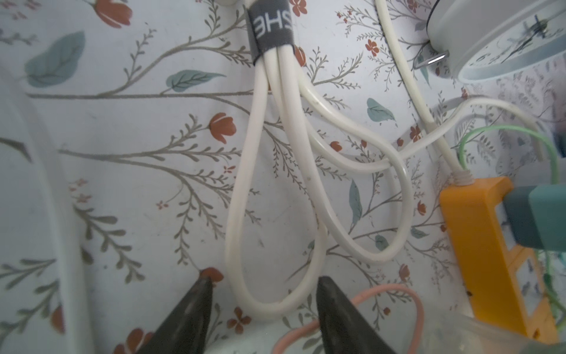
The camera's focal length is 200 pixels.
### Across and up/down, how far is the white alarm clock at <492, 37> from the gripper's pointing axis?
Right by 0.161 metres; up by 0.106 metres.

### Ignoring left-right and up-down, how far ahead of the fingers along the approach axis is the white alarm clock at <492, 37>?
0.106 metres.

